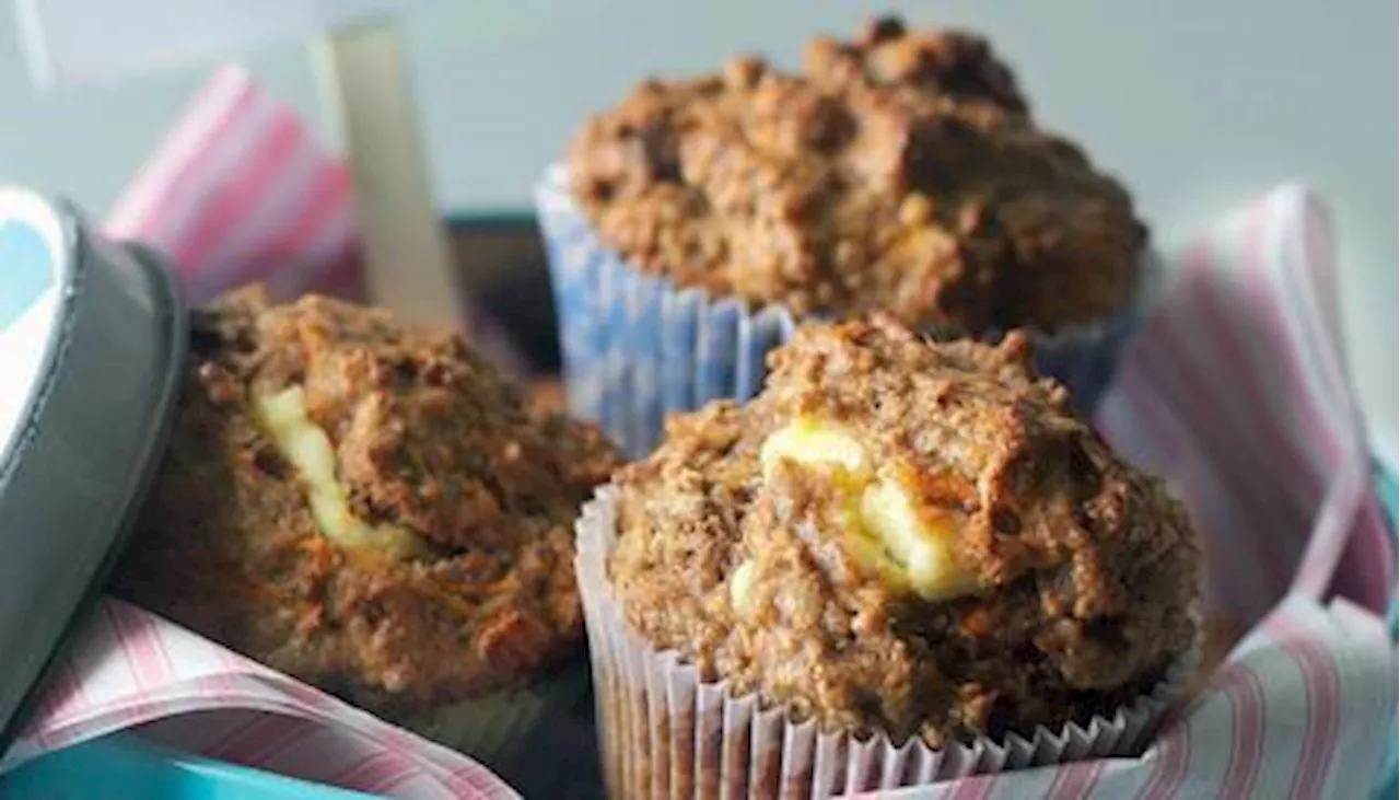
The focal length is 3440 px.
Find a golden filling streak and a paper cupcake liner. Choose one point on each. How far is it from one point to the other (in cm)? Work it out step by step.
Golden filling streak: pixel (876, 509), depth ≈ 34.3 cm
Paper cupcake liner: pixel (715, 338), depth ≈ 43.9 cm
Difference in the image plane ≈ 2.4 cm
Depth difference = 43.9 - 34.3 = 9.6 cm
Total distance = √(difference in the image plane² + depth difference²) = √(2.4² + 9.6²) = 9.9 cm
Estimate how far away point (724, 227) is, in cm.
44.1
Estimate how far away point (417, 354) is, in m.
0.388
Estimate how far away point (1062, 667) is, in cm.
34.1
